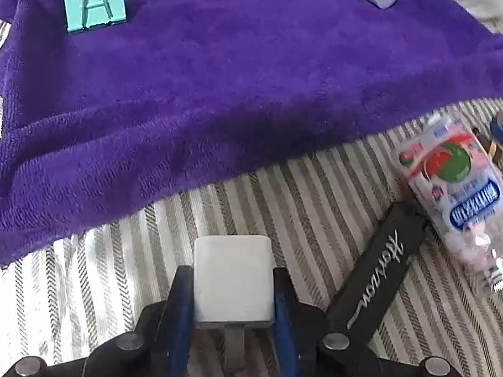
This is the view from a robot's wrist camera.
How much jaw opening does the white charger block require? Use millimetres. Format: JSON

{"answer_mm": 25}

checking depth order, the white charger block or the green binder clip nearer the camera? Format: JSON

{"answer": "white charger block"}

